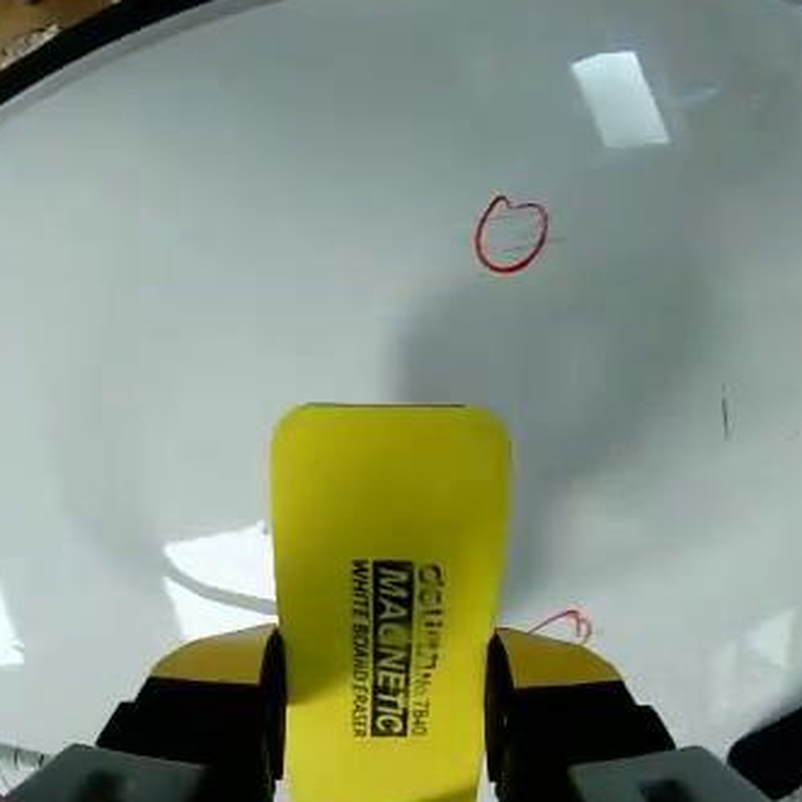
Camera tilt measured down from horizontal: 89°
